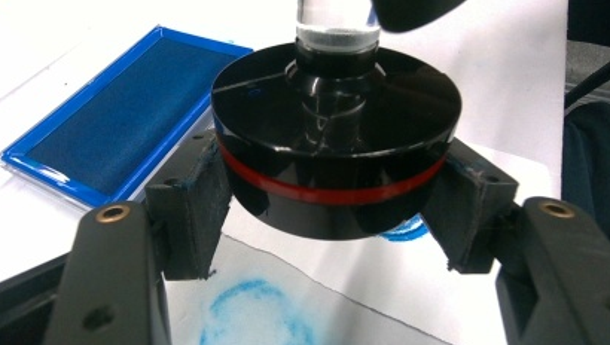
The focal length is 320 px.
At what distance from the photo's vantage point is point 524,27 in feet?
0.779

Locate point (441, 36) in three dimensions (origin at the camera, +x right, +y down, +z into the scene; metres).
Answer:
(0.100, -0.101, 0.237)

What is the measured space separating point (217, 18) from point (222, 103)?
0.225m

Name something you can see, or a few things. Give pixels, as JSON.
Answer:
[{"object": "smudgy blue ring", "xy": [255, 321]}]

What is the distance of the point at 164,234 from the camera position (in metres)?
0.074

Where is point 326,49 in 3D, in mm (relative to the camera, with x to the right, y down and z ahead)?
(5, -28, 73)

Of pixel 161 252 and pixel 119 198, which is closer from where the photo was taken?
pixel 161 252

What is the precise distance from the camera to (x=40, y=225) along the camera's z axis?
16.4 centimetres

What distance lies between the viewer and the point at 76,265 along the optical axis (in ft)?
0.185

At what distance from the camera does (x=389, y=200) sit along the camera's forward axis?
73 mm

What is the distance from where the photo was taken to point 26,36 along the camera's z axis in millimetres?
271

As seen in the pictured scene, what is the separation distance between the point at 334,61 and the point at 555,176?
0.153 m

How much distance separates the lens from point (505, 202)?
0.075 m

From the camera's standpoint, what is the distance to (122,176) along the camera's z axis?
0.161m

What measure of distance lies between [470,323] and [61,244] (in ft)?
0.626

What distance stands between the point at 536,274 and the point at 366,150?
0.130ft

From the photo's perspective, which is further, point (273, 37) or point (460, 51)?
point (273, 37)

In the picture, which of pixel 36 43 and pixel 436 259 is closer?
pixel 436 259
